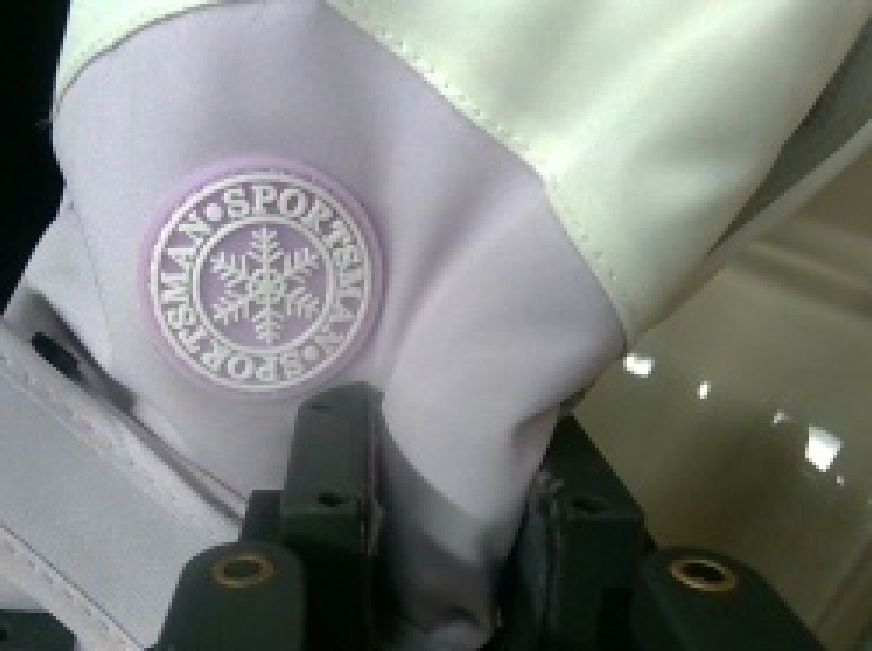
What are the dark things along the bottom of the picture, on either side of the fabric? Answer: They are the dark jaws of a gripper, holding the fabric between them.
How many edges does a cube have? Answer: Twelve edges
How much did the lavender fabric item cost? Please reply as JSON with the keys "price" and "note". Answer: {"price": null, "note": "The photo doesn't show what it cost, so I can't tell."}
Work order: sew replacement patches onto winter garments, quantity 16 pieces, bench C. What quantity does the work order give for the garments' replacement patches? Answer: 16 pieces
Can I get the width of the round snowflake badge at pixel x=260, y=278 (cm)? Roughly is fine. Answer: about 3 cm
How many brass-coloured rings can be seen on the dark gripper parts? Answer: There are two brass-coloured rings.
